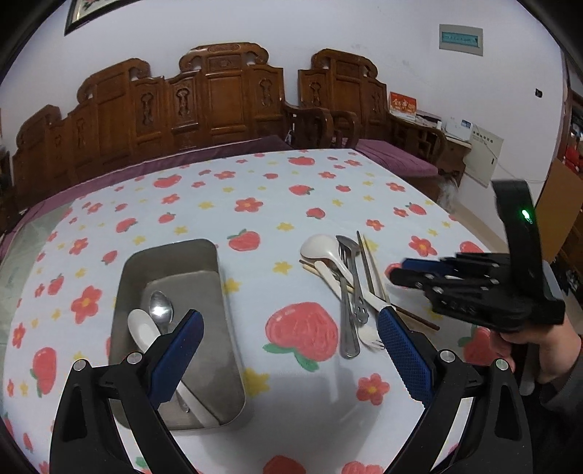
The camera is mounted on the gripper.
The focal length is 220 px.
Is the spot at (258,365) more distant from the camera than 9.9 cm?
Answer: Yes.
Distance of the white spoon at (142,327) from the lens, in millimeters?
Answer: 193 mm.
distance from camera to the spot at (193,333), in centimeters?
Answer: 9.8 cm.
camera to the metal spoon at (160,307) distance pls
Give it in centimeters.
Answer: 21.6 cm.
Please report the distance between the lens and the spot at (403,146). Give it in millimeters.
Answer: 1290 mm.
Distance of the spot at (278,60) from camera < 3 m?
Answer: Yes.
